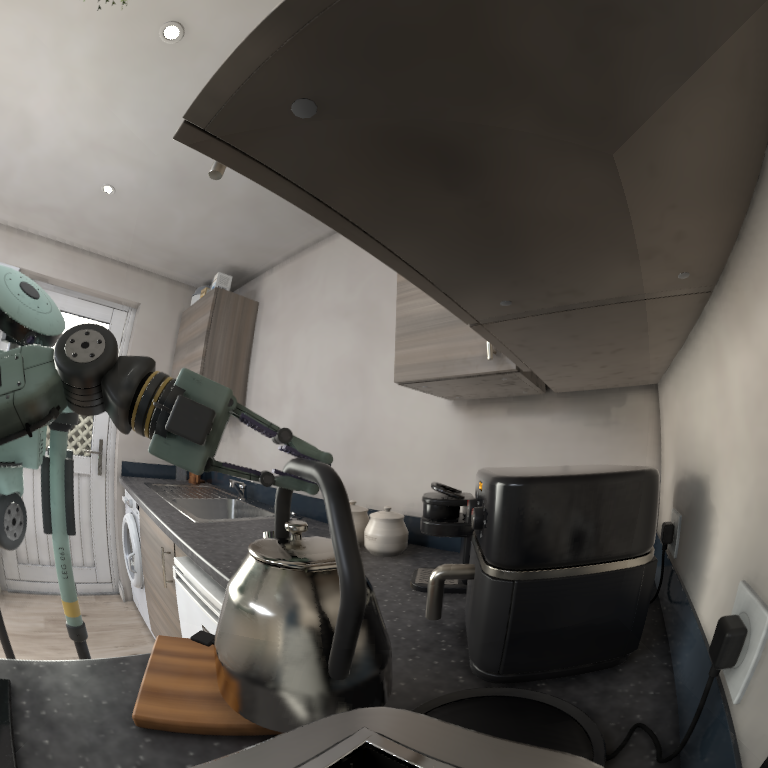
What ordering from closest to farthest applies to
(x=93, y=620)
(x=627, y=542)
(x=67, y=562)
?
(x=627, y=542) < (x=67, y=562) < (x=93, y=620)

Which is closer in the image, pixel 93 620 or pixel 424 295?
pixel 424 295

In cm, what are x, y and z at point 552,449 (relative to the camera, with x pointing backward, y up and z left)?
(-85.6, -18.3, -47.1)

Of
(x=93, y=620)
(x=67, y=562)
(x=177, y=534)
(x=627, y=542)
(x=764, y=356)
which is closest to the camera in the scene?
(x=764, y=356)

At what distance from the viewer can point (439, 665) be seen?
1.213 feet

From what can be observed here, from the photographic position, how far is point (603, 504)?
0.337 meters

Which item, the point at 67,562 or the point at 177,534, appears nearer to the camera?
the point at 67,562

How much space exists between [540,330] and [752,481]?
12.96 inches

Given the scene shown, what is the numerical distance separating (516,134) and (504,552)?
40.7 centimetres

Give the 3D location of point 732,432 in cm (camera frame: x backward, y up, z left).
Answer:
(-22.0, -5.2, -37.0)

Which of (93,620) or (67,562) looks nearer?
(67,562)

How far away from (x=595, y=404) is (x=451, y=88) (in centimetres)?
89.7

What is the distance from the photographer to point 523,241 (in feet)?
0.782

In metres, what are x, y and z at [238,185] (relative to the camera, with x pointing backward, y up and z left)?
(-1.233, 0.884, 0.648)

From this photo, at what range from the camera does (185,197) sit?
1.255 metres

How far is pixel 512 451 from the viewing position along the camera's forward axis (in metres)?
0.928

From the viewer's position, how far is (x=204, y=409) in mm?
250

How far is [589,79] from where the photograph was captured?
3.59 inches

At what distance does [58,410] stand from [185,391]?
0.137 metres

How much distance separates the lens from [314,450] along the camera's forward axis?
12.22 inches

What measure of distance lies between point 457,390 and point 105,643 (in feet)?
7.083

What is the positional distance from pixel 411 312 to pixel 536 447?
0.515m

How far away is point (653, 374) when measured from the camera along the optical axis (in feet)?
1.995
